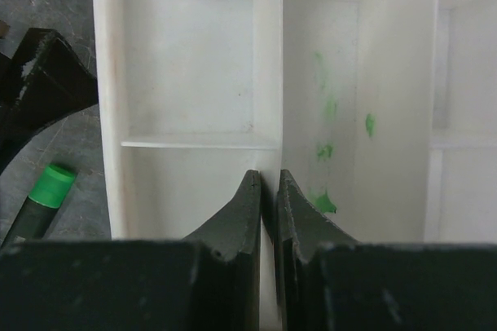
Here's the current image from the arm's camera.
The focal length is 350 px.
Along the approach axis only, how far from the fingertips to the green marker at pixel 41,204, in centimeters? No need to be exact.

7

